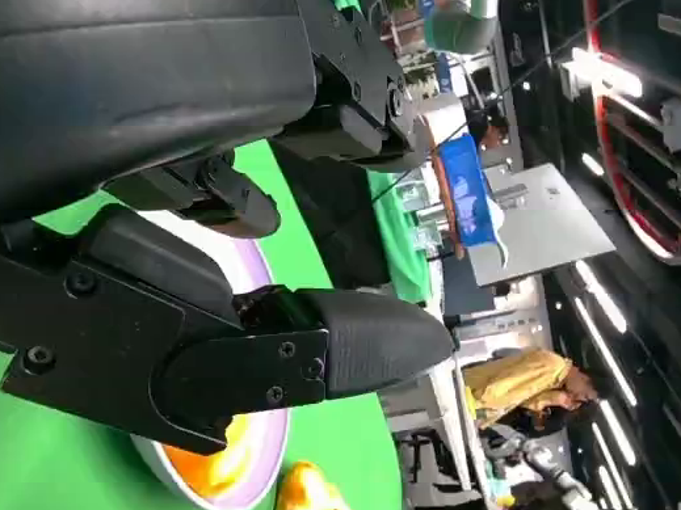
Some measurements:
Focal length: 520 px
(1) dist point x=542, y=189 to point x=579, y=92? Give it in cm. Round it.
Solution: 455 cm
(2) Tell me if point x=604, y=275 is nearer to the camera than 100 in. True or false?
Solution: False
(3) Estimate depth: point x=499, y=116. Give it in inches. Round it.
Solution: 214 in
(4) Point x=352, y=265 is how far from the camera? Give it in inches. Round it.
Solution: 42 in
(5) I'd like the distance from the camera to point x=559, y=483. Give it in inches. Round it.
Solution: 84 in
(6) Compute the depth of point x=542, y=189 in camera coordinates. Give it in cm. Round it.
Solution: 166 cm
